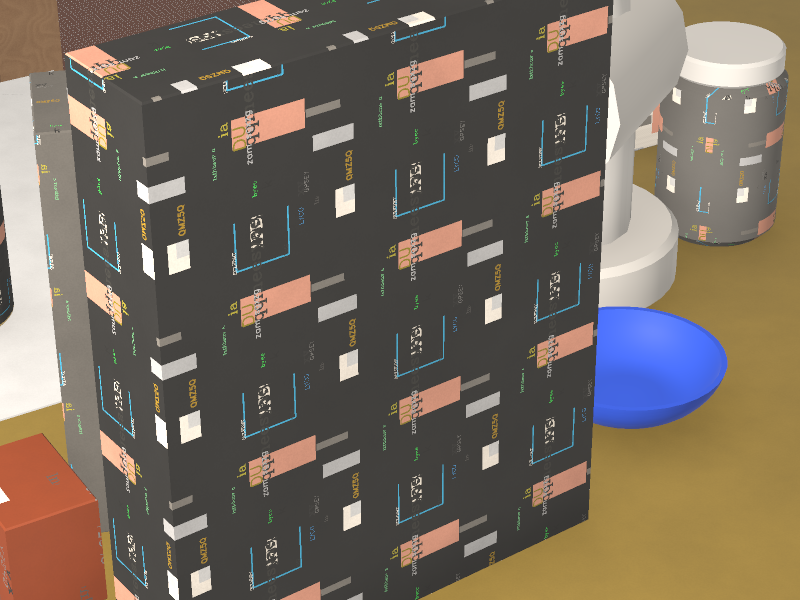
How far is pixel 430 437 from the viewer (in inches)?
35.53

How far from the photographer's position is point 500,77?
2.754 ft

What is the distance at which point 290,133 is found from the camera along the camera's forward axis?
785 mm

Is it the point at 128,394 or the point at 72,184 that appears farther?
the point at 72,184

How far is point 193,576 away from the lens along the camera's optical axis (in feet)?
2.79

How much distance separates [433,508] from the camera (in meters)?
0.92

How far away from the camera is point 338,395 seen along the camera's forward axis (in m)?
0.86

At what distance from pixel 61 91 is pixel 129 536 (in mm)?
202

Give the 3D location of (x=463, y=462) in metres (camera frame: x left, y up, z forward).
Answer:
(-0.028, -0.073, 0.922)

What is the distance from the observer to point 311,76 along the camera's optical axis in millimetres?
779

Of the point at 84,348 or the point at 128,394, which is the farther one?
the point at 84,348

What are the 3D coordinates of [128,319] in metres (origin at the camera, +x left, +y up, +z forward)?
(0.106, -0.008, 0.805)

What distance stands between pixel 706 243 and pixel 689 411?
209 millimetres

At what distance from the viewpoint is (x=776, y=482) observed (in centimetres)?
102.2

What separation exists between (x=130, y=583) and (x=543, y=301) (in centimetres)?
21.8

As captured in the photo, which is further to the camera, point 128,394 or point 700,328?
point 700,328

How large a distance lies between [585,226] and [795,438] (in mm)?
217
